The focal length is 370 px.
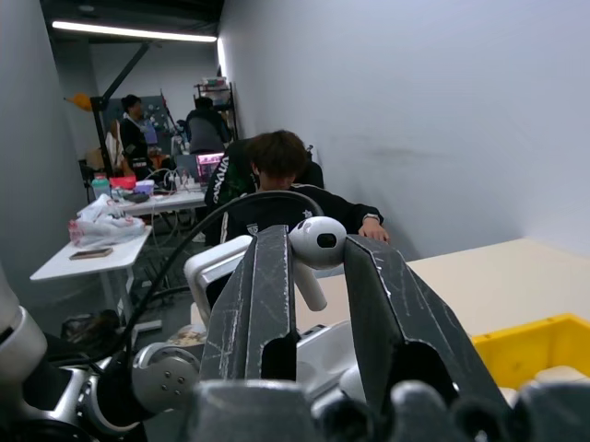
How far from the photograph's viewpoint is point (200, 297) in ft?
0.675

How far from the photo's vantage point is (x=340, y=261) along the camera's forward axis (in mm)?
100

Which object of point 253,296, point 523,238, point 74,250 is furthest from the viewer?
point 74,250

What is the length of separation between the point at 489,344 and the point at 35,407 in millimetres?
410

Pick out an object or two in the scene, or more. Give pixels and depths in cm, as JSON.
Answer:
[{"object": "earbud", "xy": [315, 243], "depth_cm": 9.9}]

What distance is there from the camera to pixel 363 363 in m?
0.077

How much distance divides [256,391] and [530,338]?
17.47 inches

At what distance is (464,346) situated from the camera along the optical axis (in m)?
0.061

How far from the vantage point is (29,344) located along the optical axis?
0.266 m

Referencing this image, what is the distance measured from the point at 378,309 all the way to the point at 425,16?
1188 millimetres

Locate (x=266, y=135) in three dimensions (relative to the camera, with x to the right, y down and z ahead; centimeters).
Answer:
(-7.7, -27.2, 118.4)

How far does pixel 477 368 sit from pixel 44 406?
0.327m

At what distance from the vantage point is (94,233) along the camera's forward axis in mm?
1359

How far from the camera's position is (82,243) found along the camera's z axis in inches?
53.19

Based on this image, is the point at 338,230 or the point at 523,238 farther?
the point at 523,238

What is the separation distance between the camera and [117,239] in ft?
4.600

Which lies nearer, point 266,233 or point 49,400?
point 266,233

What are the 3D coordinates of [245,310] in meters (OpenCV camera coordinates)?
(-0.008, 0.016, 0.064)
